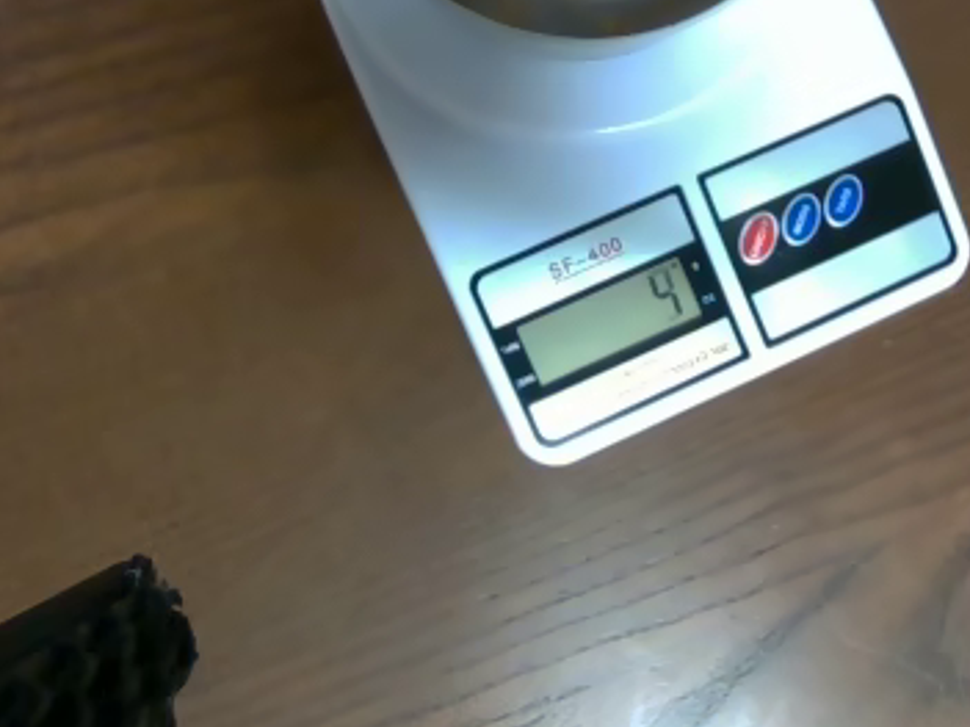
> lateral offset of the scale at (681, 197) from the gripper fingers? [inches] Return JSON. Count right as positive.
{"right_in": 1.0}
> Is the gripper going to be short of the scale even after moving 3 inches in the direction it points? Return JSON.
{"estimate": true}
